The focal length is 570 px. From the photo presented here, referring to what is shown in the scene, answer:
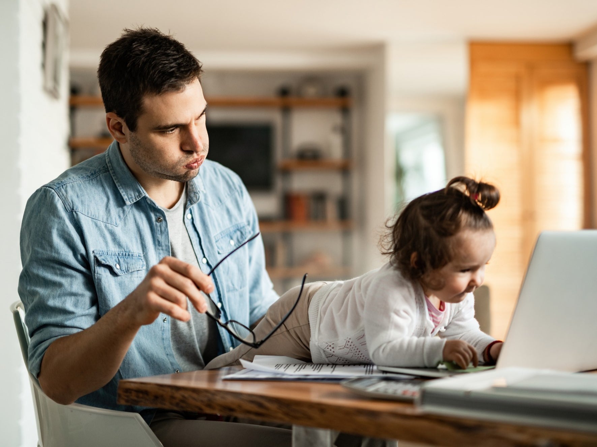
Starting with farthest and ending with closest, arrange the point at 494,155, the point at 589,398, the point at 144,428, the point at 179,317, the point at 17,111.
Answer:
1. the point at 494,155
2. the point at 17,111
3. the point at 144,428
4. the point at 179,317
5. the point at 589,398

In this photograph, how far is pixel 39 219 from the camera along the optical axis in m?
1.09

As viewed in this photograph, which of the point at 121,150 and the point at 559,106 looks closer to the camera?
the point at 121,150

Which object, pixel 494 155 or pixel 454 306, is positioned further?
pixel 494 155

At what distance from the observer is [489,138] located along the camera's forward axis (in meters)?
5.34

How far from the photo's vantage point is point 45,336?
99 centimetres

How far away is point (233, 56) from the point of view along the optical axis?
19.2ft

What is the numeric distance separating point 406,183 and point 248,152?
1.86 m

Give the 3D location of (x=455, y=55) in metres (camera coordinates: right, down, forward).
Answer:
(1.62, -1.74, 5.87)

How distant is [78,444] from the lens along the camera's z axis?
98 cm

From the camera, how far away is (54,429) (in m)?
1.02

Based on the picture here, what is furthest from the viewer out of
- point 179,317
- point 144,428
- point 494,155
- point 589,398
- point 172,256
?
point 494,155

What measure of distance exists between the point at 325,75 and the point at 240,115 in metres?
1.09

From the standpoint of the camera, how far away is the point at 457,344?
2.56 feet

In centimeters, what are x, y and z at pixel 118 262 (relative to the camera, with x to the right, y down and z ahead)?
(-36, 8, 113)

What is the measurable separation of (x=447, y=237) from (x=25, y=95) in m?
2.32

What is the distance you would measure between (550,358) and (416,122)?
19.8ft

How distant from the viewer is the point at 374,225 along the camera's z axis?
6.00m

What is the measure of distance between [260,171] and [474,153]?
2.32 meters

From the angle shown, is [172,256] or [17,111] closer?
[172,256]

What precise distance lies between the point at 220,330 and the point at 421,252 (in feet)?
1.92

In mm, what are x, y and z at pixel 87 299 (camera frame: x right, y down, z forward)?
(-395, 143, 1067)

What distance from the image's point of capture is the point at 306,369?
87 centimetres
